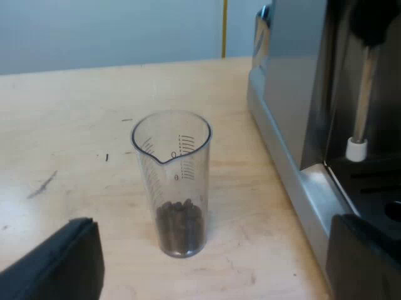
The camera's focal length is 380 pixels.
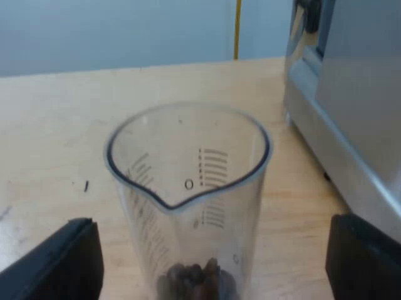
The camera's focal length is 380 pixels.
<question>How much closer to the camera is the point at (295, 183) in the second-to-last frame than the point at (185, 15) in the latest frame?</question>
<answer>50.5 centimetres</answer>
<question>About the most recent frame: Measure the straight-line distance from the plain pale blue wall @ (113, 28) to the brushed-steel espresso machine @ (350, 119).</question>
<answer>69.4 centimetres</answer>
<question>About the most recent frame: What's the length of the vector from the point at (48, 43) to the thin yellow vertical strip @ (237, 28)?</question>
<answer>40.3 centimetres</answer>
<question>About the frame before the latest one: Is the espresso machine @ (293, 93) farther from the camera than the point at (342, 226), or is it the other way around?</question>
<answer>the espresso machine @ (293, 93)</answer>
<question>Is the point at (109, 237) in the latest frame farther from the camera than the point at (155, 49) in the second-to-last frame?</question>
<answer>no</answer>
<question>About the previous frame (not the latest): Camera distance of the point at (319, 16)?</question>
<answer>24.7 centimetres</answer>
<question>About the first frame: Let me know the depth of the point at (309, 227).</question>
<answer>28.5 centimetres</answer>
